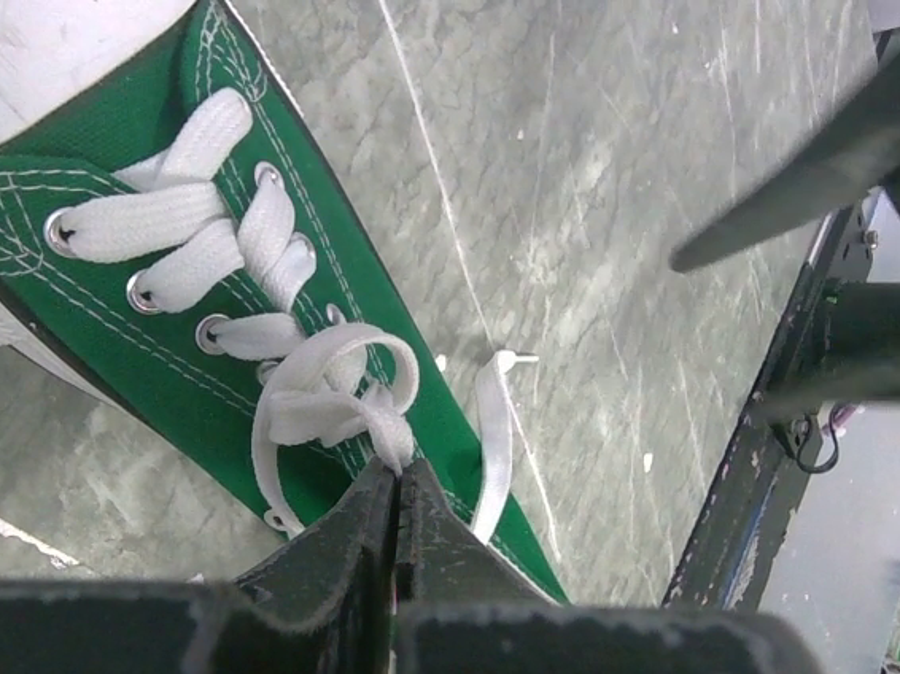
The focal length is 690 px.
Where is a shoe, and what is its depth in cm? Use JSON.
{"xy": [69, 154], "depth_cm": 12.5}
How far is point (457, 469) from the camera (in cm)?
21.4
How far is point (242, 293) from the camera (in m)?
0.144
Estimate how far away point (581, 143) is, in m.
0.295
